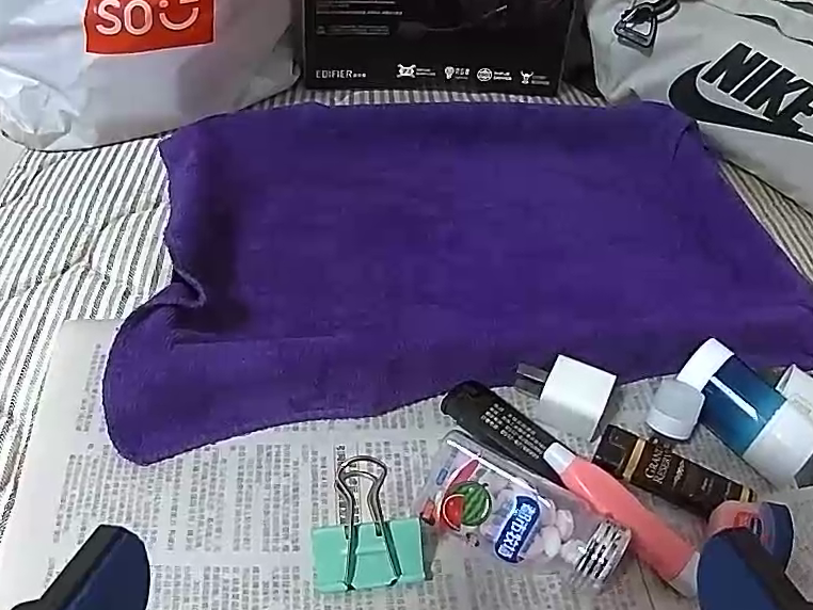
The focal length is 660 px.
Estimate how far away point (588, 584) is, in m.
0.24
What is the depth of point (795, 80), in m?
0.39
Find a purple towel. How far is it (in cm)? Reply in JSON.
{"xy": [446, 235], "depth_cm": 37.5}
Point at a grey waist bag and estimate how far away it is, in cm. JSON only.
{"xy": [808, 96], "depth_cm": 38.7}
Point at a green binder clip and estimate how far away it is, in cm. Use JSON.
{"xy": [368, 552], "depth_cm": 23.8}
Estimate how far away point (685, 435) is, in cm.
27.8
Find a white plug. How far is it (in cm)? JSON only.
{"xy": [579, 394], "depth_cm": 28.0}
